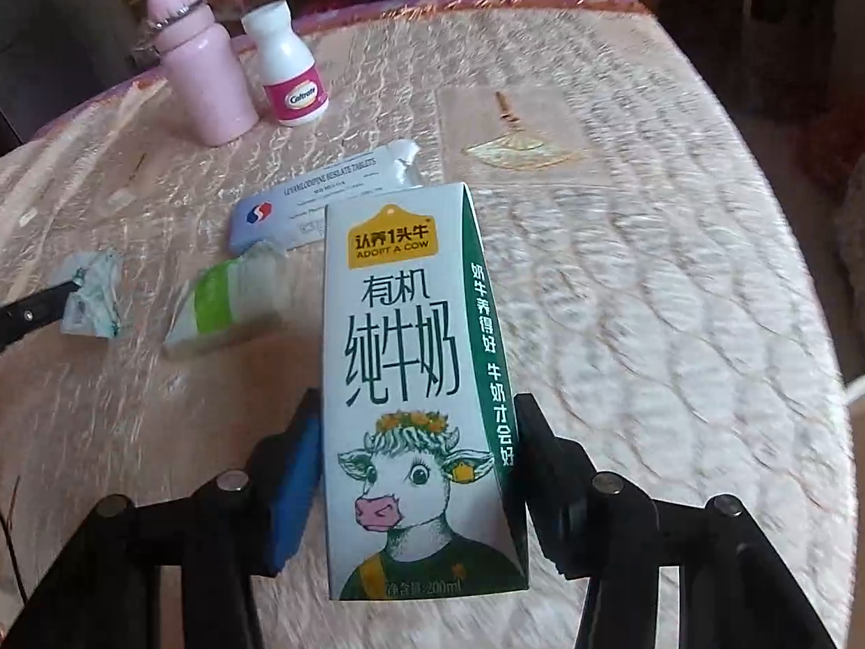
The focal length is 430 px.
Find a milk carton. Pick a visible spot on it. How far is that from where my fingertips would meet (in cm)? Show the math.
Where the fingertips would meet: pixel (418, 404), depth ≈ 12.9 cm
Milk carton: pixel (418, 388), depth ≈ 10.1 cm
Ahead = object depth - fingertip depth = 10.1 - 12.9 = -2.8 cm
Right of the fingertips ≈ 0.0 cm
Down from the fingertips ≈ -1.2 cm
Distance = sqrt(ahead^2 + right^2 + down^2) = sqrt((-2.8)^2 + 0.0^2 + (-1.2)^2) = 3.0 cm
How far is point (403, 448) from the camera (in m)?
0.095
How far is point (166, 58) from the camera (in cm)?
28.2
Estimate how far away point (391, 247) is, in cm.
12.1
